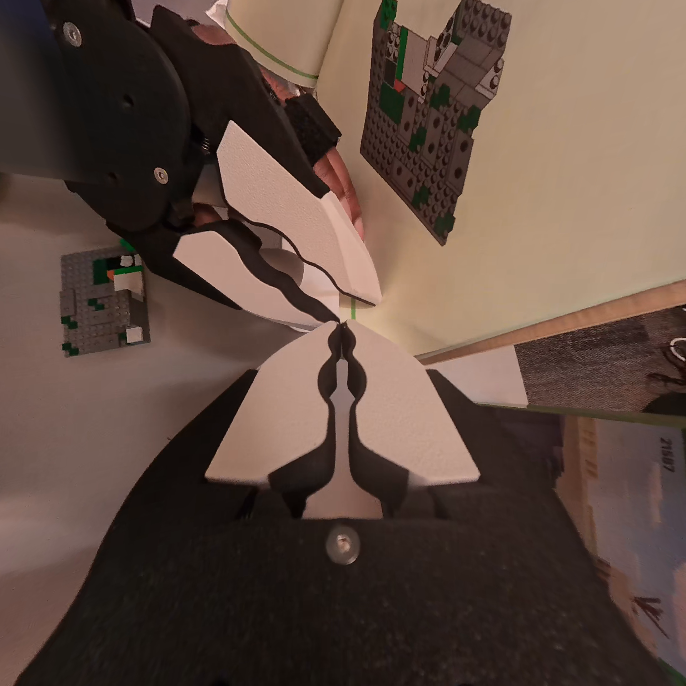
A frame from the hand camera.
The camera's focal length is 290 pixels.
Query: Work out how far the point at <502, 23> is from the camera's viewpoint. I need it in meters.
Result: 0.087 meters
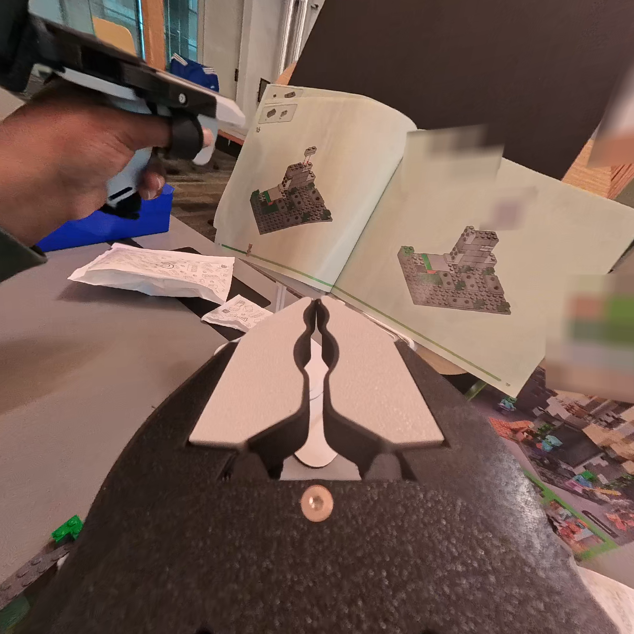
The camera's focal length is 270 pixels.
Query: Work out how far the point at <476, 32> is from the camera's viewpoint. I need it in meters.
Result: 0.235 meters
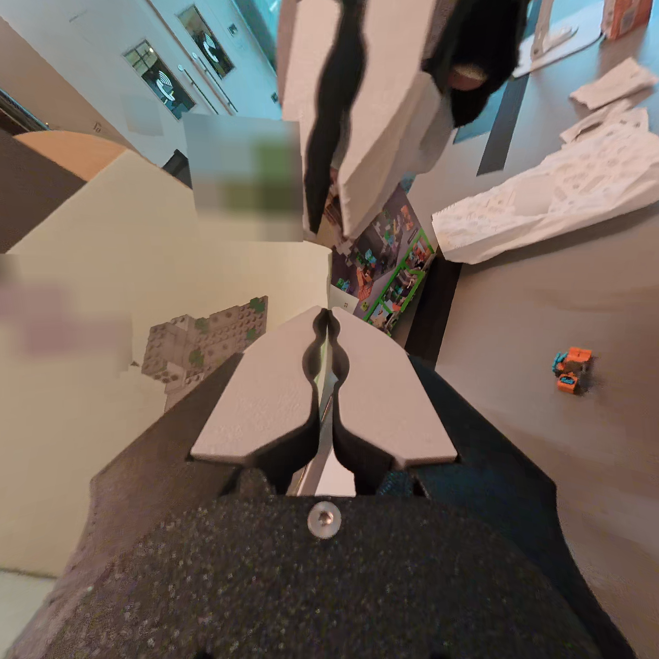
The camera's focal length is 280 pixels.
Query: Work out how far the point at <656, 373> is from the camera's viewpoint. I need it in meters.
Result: 0.234 meters
